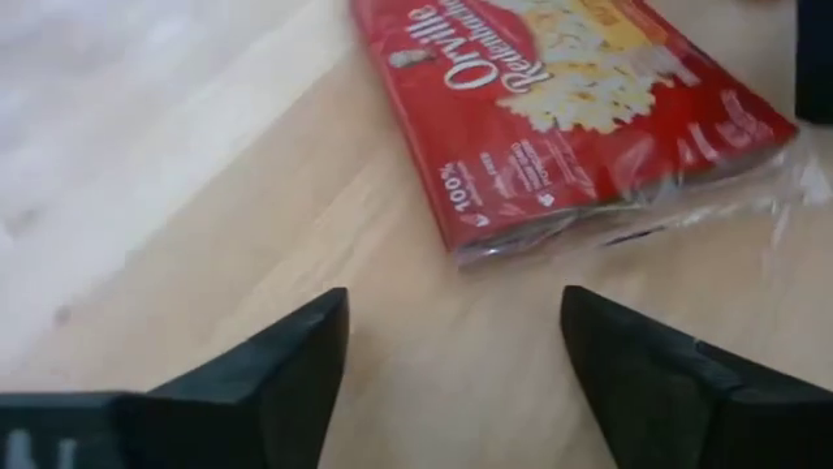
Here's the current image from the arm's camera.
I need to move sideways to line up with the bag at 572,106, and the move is 0.04 meters right.
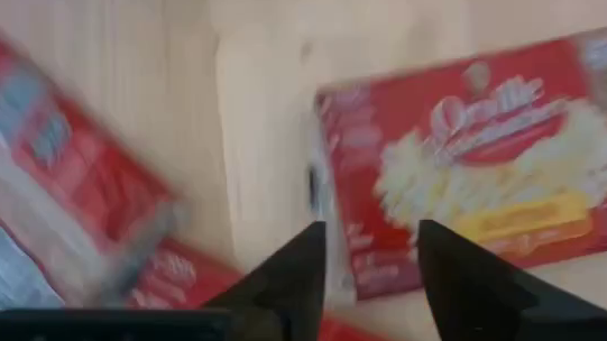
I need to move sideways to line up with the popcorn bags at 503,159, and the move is 0.06 meters right.
